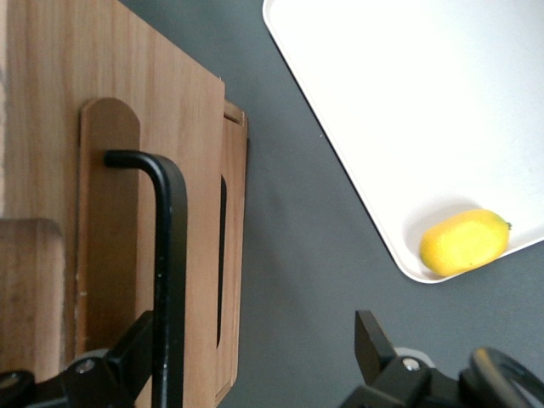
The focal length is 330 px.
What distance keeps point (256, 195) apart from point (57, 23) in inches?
11.92

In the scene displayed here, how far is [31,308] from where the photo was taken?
0.117 meters

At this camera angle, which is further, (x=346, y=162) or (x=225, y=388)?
(x=225, y=388)

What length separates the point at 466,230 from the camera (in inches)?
11.83

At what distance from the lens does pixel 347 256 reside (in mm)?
377

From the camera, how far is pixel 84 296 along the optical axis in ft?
0.414

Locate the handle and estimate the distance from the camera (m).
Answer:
(168, 255), 0.119 m

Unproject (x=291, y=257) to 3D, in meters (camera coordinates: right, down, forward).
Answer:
(0.019, 0.064, 0.398)

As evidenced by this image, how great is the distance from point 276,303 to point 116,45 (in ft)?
1.097

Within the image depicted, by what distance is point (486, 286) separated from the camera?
33.4cm

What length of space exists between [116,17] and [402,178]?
300 mm

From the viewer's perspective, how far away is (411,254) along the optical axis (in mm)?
351

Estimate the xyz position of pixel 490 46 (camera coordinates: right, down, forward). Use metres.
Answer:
(0.213, -0.158, 0.323)

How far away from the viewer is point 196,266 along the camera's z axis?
0.206 m

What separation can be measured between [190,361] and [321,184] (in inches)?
9.61

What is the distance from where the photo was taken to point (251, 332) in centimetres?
41.9

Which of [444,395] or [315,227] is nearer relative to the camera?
[444,395]
